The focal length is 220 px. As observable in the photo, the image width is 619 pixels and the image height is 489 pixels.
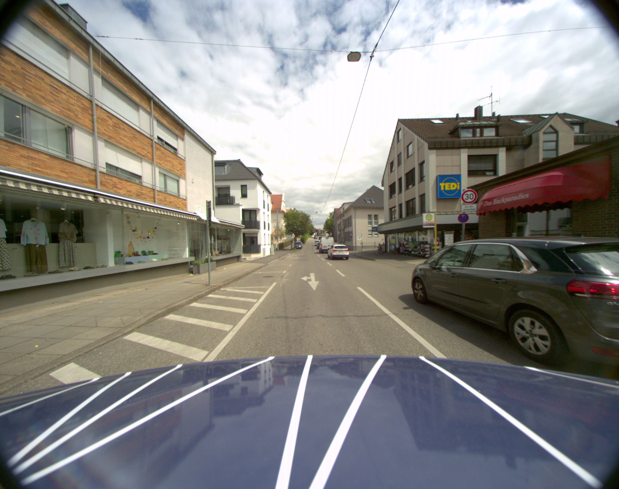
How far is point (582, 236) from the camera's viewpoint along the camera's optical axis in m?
6.36

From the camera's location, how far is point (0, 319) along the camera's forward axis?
4684 millimetres

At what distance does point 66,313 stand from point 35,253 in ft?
6.61

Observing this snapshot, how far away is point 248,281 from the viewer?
1069 cm

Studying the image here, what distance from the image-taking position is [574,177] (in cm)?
612

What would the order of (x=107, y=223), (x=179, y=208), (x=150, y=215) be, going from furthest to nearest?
1. (x=179, y=208)
2. (x=150, y=215)
3. (x=107, y=223)

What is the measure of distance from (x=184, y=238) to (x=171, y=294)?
17.7ft

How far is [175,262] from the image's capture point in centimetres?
1012

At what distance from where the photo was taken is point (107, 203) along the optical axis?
21.3 feet

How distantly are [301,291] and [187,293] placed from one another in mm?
3934

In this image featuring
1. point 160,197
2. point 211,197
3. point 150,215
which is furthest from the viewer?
point 211,197

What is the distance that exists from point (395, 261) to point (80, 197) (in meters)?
19.5

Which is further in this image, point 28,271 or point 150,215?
point 150,215

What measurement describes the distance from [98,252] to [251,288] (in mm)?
5213

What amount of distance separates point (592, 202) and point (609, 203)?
37cm

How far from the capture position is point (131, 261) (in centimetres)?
846

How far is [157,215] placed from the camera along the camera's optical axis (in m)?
8.57

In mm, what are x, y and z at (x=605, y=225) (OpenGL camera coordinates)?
(7938, 563, -5856)

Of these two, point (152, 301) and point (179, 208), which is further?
point (179, 208)

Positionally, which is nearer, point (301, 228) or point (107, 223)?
point (107, 223)

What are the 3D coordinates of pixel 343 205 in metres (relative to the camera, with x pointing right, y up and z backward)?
(7.80, 9.97, -52.07)

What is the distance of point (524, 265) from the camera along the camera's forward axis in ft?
9.71

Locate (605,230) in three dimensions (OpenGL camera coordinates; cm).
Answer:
(791, 44, -583)
